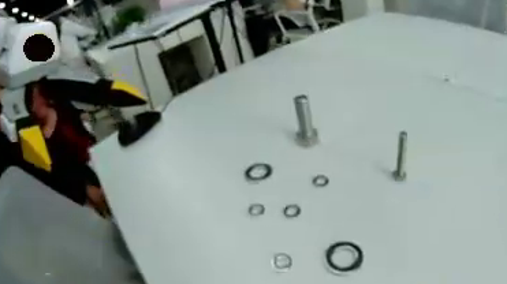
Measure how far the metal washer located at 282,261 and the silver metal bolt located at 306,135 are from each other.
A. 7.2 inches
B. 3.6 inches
A. 7.2 inches
